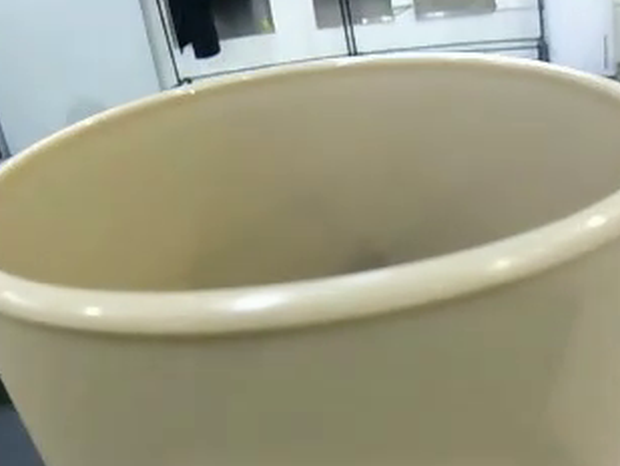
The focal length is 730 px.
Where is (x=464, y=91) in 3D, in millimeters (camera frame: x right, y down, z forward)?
(22, -21, 105)

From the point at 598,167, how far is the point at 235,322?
0.187ft

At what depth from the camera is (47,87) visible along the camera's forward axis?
420.2cm

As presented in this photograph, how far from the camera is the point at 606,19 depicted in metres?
3.39

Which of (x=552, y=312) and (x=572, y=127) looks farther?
(x=572, y=127)

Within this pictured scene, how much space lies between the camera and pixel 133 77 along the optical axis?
13.515 feet

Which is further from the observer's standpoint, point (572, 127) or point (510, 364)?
point (572, 127)

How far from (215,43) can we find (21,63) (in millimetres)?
1259

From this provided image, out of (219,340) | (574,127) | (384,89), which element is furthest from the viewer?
(384,89)

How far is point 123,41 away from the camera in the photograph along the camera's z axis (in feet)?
13.20

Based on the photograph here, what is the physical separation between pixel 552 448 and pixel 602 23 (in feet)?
12.50

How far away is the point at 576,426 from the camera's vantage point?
6.0 cm

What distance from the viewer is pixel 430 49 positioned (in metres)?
3.82

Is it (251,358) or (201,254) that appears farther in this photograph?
(201,254)

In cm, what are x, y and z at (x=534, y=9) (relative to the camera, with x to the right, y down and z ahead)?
(115.2, -120.4, 359.4)

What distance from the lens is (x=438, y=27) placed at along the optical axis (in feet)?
12.31

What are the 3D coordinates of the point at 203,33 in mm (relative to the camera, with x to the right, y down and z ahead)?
(-583, -1098, 3864)

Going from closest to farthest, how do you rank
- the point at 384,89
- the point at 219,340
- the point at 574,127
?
the point at 219,340, the point at 574,127, the point at 384,89

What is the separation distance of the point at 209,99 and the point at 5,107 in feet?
15.32

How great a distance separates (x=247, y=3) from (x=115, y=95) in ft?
3.22

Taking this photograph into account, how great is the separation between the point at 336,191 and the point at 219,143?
20 mm

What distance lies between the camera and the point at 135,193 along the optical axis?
0.11m

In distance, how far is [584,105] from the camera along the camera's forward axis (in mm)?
88
